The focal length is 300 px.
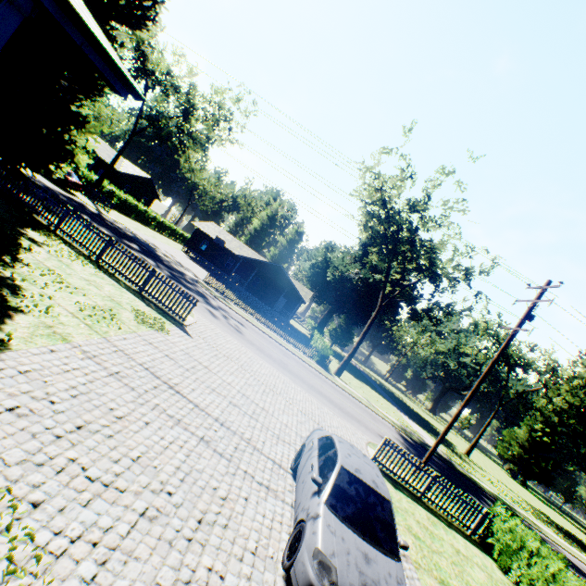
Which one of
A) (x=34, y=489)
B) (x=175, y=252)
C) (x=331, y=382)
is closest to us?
(x=34, y=489)

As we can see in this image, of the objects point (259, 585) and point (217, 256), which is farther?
point (217, 256)

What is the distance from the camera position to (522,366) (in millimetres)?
44347

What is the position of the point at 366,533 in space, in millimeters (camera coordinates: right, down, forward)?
(1297, 4268, 5236)

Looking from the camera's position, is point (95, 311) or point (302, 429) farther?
point (302, 429)

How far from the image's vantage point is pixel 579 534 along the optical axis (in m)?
42.7

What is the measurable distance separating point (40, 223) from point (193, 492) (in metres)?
14.0

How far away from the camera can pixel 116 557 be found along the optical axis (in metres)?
3.54

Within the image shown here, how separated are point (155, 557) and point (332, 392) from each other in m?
18.1

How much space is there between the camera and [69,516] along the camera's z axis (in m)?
3.63

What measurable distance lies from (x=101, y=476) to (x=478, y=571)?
12.2 m

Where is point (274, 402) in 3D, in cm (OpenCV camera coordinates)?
(-74, 436, 1181)

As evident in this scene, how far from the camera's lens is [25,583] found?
2.87 meters

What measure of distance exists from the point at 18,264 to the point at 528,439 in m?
80.1

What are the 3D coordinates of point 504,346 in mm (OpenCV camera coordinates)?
(10612, 2686, 14832)

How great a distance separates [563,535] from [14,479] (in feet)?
153

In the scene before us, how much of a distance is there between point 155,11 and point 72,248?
1184 centimetres

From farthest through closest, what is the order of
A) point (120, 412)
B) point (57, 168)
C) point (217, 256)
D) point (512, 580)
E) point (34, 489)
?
point (217, 256), point (57, 168), point (512, 580), point (120, 412), point (34, 489)

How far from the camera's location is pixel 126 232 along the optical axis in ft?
87.4

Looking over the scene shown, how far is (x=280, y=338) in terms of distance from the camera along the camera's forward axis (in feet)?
93.1

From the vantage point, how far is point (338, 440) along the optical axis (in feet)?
23.8

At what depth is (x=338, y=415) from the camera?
1630 cm

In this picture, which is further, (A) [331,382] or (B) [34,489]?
(A) [331,382]
